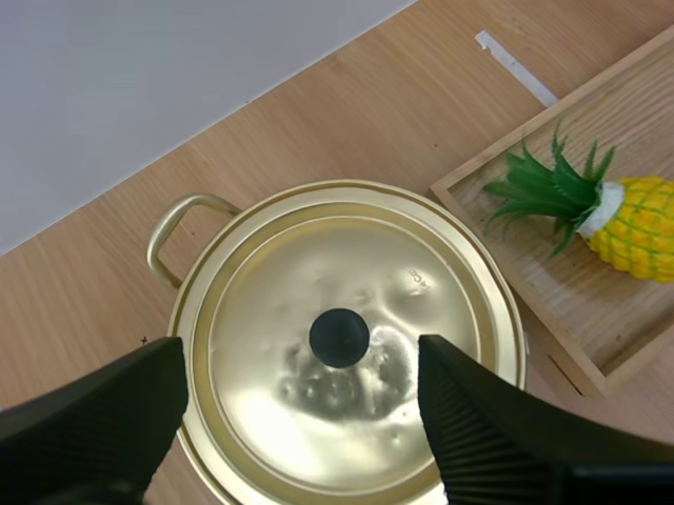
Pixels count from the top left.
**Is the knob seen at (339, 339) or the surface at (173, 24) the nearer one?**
The knob seen at (339, 339).

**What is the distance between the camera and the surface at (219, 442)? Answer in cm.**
18.9 cm.

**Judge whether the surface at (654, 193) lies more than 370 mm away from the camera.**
Nope.

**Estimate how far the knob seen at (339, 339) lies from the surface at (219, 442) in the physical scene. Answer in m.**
0.079 m.

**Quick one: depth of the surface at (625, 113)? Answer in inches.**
11.7 in.

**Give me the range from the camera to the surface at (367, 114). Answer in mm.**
317 mm.

